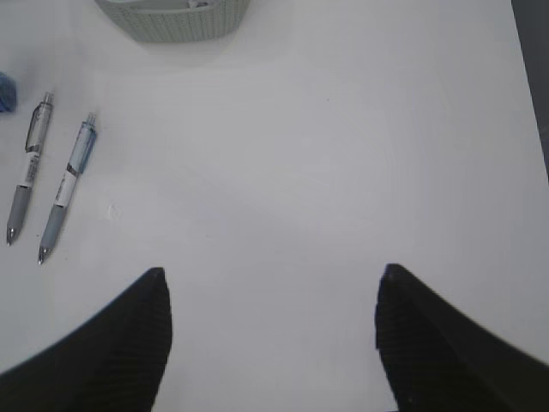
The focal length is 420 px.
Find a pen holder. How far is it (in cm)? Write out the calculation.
Position in the image: (149, 21)
Edges: (113, 21), (240, 21)
Apparent size = 240 - 113 = 127 px
Real size ≈ 11.8 cm
Distance from the camera = focal length × real size / apparent size = 420 × 11.8 / 127 = 39.0 cm
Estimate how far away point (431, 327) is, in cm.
8.6
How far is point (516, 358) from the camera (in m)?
0.074
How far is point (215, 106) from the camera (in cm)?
43.5
